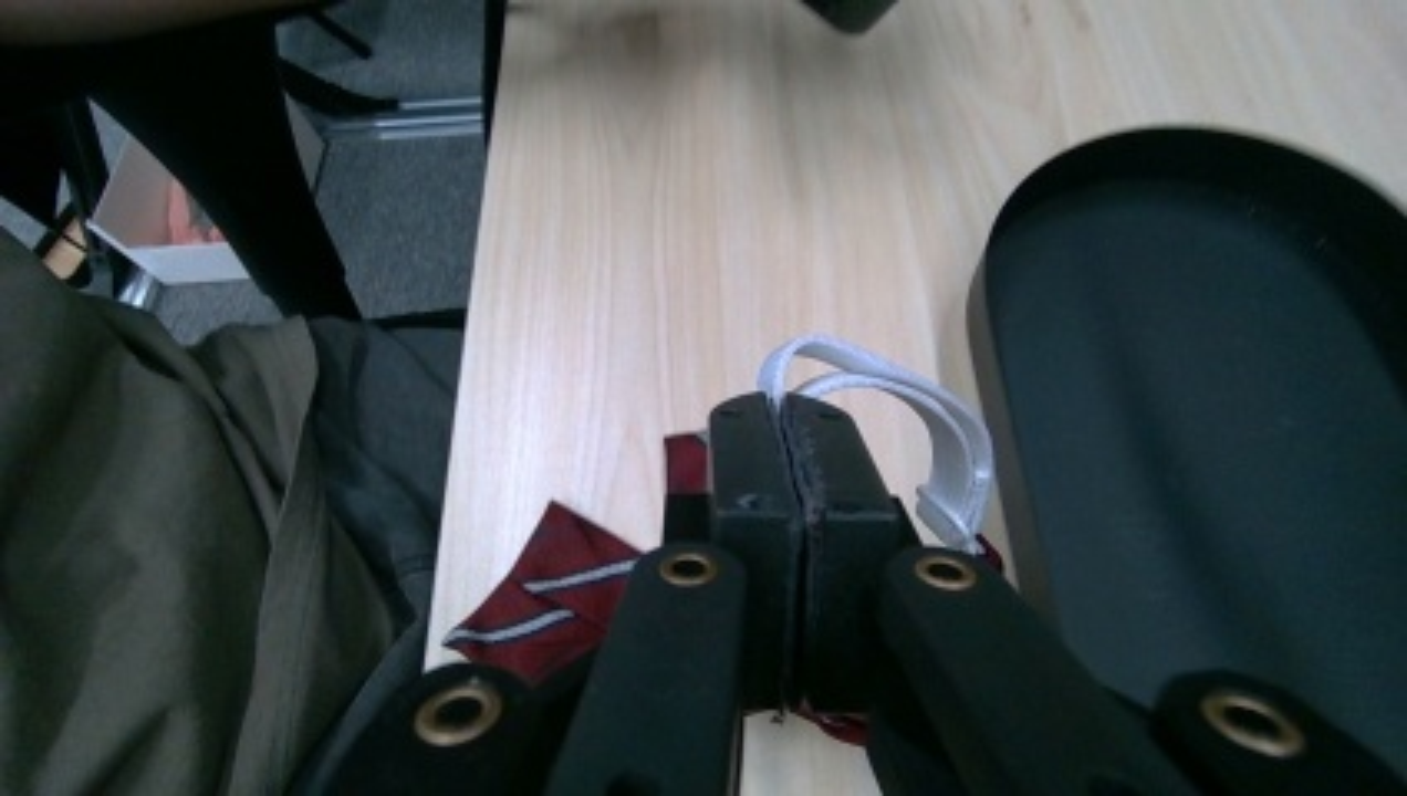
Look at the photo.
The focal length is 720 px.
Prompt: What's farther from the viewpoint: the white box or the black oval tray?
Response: the white box

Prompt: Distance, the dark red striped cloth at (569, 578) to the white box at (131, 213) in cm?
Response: about 122cm

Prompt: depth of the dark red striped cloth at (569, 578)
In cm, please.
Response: about 25cm

